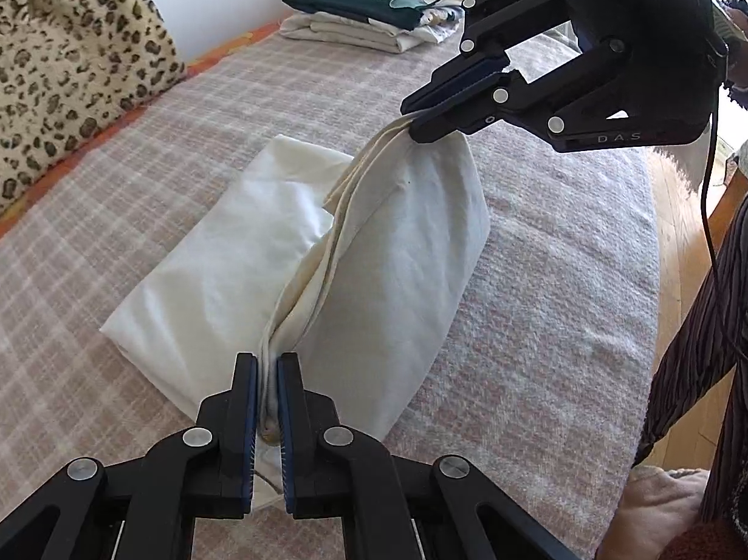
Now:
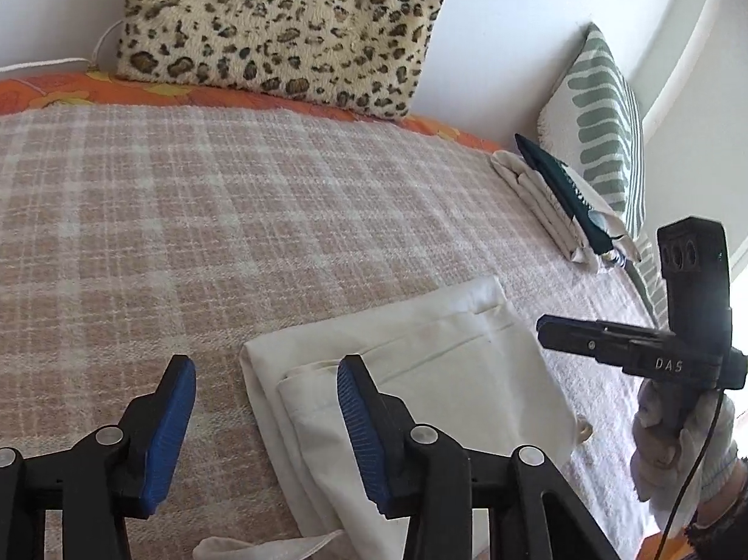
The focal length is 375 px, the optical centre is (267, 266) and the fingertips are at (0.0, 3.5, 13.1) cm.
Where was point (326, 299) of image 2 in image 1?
[152, 261]
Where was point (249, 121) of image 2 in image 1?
[67, 184]
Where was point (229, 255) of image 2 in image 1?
[86, 284]
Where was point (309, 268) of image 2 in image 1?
[135, 250]
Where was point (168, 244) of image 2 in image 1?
[53, 306]
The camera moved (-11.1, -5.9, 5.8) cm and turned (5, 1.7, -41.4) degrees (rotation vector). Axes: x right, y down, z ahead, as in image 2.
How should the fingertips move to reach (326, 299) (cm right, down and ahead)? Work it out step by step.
Match in image 1: (152, 261)
Lens distortion: small
With the camera's turn undone = (152, 261) rotated by (-5, -1.7, 41.4) degrees = (162, 212)
Shift in x = 162 - 326 = -164 px
Pixels from centre = 162 - 267 = -105 px
Depth = (focal length * move right - pixels from centre * move ahead) / shift = (375 * (-11.1) - (-105) * 5.8) / (-164) = (-4162.5 - (-609)) / (-164) = -3553.5 / (-164) = 21.7 cm
Right of the camera = (x - centre x) * depth / focal length = (326 - 267) * 21.7 / 375 = 3.4 cm
Down from the camera = (y - centre y) * depth / focal length = (299 - 266) * 21.7 / 375 = 1.9 cm
Offset = (right, down, depth) - fingertips = (3.4, 1.9, 21.7) - (0.0, 3.5, 13.1) = (3.4, -1.6, 8.6) cm
If I closed now, would that point be between the fingertips? no
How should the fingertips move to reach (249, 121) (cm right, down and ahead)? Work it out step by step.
Match in image 1: (67, 184)
Lens distortion: too large to triangulate
Depth ≈ 31.5 cm
Right of the camera ≈ -1.6 cm
Down from the camera ≈ -13.0 cm
Offset = (right, down, depth) - fingertips = (-1.6, -13.0, 31.5) - (0.0, 3.5, 13.1) = (-1.6, -16.5, 18.4) cm
If I closed now, would that point be between the fingertips? no
